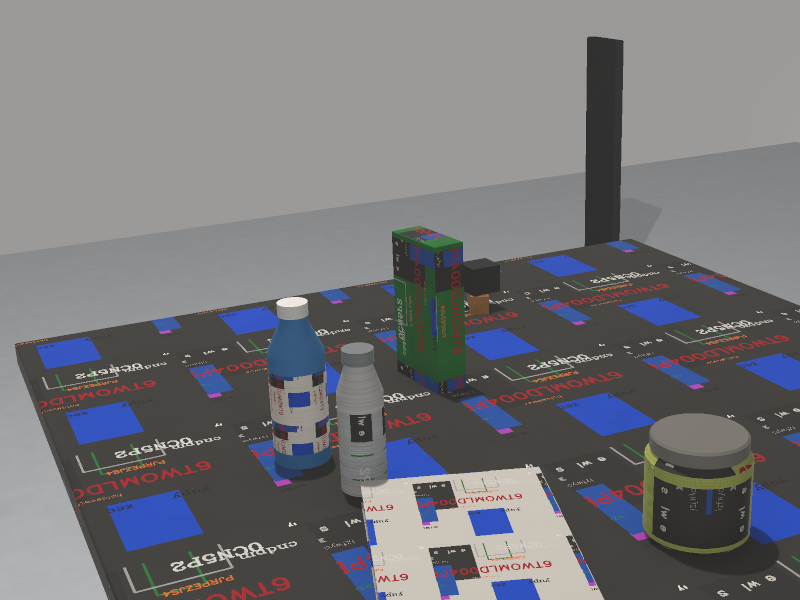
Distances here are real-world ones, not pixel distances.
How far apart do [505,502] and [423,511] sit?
7.3cm

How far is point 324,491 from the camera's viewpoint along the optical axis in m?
1.106

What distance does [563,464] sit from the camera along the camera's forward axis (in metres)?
1.140

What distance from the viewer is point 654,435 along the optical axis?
977 millimetres

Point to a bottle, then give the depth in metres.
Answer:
(360, 419), 1.068 metres

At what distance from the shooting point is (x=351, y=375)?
1063 mm

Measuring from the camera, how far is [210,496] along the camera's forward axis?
43.54 inches

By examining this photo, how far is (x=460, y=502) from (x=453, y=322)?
0.308 m

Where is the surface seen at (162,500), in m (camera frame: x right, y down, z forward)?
(-0.223, 0.188, 1.102)

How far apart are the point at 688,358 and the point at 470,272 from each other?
31.5cm

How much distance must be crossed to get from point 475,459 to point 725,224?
174.18 inches

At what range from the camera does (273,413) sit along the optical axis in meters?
1.148

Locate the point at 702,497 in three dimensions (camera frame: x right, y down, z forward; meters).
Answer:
(0.244, 0.159, 0.949)

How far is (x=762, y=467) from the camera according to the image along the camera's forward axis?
3.668 ft

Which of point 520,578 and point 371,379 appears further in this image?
point 371,379

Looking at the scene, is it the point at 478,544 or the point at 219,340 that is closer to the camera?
the point at 478,544

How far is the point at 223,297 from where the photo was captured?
15.080ft

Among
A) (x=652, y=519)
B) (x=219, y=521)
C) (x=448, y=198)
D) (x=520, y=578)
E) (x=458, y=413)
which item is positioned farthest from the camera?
(x=448, y=198)

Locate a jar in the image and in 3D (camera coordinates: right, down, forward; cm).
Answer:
(698, 484), at (24.0, 14.8, 94.6)
